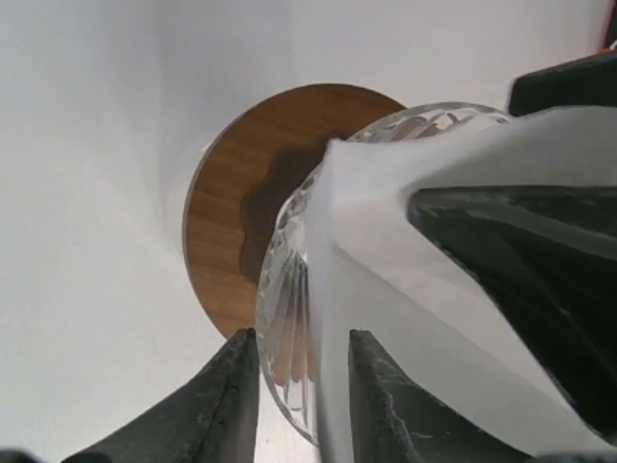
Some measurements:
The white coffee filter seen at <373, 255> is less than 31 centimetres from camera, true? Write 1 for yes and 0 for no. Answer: 1
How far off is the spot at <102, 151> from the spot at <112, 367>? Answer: 11.5 centimetres
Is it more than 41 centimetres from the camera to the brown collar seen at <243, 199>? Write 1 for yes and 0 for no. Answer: 0
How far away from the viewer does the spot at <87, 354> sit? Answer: 32.5 centimetres
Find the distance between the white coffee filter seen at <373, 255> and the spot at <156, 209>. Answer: 20.4 centimetres
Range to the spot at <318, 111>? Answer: 20.4 centimetres
